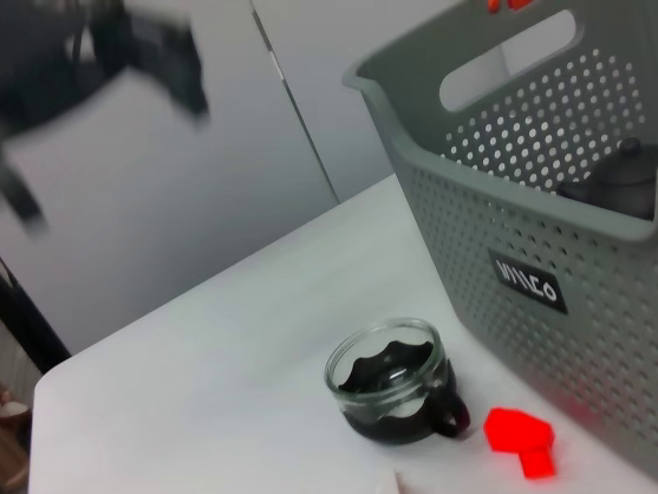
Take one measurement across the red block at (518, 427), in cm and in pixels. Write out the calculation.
Actual span ≈ 2.2 cm
Edges: (517, 453), (519, 411)
Span in the image = √((519 − 517)² + (453 − 411)²) = 42 px
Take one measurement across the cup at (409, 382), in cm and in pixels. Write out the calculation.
Actual span ≈ 7.3 cm
Edges: (340, 408), (452, 367)
Span in the image = √((452 − 340)² + (408 − 367)²) = 119 px
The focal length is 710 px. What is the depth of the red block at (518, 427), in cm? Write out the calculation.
Depth = focal length × actual span / span in the image = 710 × 2.2 / 42 = 37.2 cm
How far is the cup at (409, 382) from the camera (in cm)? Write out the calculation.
Depth = focal length × actual span / span in the image = 710 × 7.3 / 119 = 43.6 cm
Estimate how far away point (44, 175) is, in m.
0.822
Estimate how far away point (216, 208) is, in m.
0.875
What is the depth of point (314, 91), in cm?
84.0
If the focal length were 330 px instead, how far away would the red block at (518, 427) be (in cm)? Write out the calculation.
Depth = focal length × actual span / span in the image = 330 × 2.2 / 42 = 17.3 cm
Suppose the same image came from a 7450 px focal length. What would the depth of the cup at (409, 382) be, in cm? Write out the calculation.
Depth = focal length × actual span / span in the image = 7450 × 7.3 / 119 = 457.0 cm
